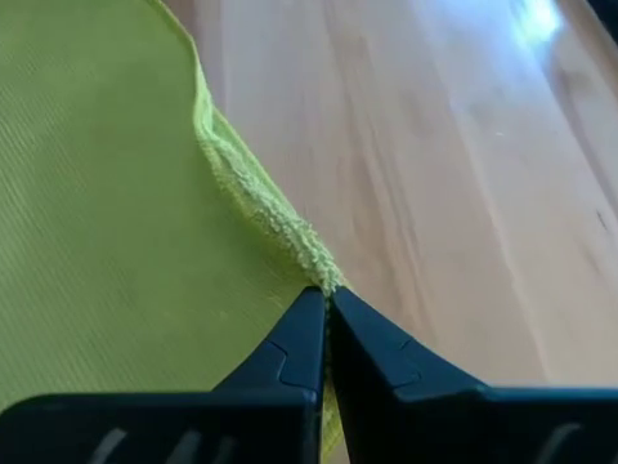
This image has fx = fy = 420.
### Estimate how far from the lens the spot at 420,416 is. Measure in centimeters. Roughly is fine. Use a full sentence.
In camera coordinates, the spot at 420,416 has a depth of 5 cm.

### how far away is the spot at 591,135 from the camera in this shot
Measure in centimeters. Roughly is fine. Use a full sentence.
The spot at 591,135 lies at roughly 29 cm from the camera.

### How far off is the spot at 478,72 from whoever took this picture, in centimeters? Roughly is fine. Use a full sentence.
The distance between the lens and the spot at 478,72 is 28 cm.

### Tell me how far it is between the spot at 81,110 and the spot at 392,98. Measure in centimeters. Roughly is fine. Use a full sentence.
distance from the spot at 81,110 to the spot at 392,98 is roughly 16 cm

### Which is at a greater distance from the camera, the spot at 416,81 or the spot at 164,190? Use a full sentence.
Comparing the spot at 416,81 with the spot at 164,190, the object at greater depth is the spot at 416,81.

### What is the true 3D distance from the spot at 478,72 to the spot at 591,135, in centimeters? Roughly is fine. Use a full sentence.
The vector from the spot at 478,72 to the spot at 591,135 has a length of 9 cm.

